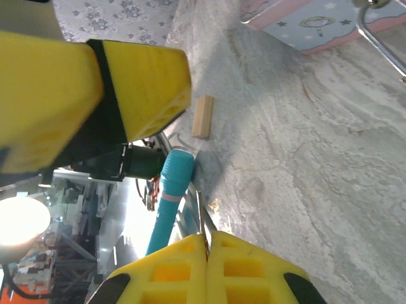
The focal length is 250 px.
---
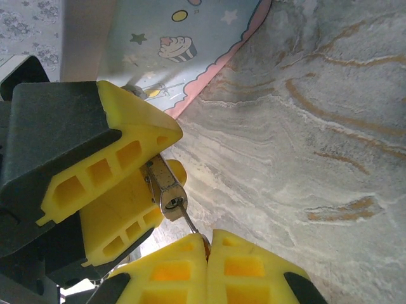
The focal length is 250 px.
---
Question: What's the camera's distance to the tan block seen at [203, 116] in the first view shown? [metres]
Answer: 0.354 meters

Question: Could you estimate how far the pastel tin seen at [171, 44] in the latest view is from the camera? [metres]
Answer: 0.106 meters

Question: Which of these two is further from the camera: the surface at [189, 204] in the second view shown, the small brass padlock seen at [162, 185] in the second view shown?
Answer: The surface at [189, 204] in the second view shown

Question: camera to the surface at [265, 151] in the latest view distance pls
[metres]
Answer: 0.105 meters

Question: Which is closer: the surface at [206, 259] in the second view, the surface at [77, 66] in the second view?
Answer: The surface at [206, 259] in the second view

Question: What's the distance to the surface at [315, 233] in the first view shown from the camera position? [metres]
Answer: 0.188 meters

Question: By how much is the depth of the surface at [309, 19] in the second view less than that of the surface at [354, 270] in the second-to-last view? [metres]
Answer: 0.073 meters

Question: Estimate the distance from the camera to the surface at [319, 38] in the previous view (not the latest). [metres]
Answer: 0.195 meters

